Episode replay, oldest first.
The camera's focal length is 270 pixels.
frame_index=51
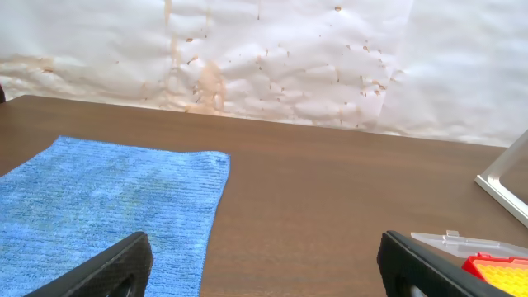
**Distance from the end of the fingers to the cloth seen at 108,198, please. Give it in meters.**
0.314 meters

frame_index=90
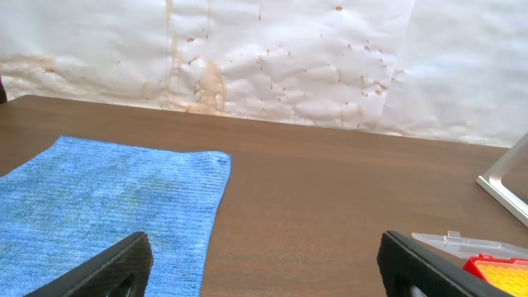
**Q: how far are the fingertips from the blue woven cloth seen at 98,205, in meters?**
0.307 meters

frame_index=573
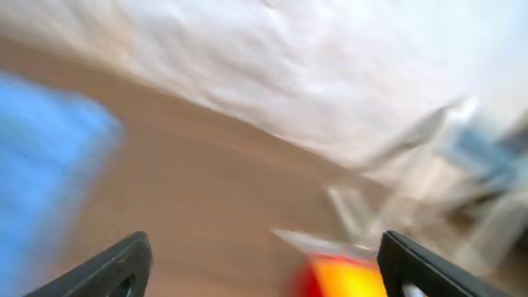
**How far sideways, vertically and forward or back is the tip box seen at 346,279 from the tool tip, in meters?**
0.092 meters to the right; 0.193 meters down; 0.141 meters forward

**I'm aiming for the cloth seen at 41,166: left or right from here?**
left

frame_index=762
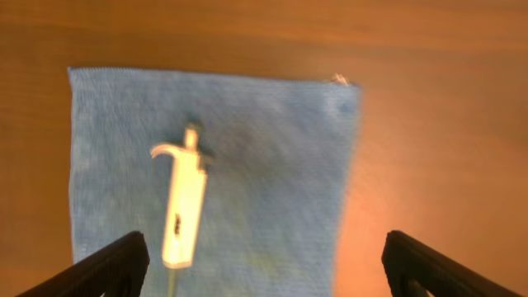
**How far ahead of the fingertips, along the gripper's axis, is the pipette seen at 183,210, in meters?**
0.136 meters

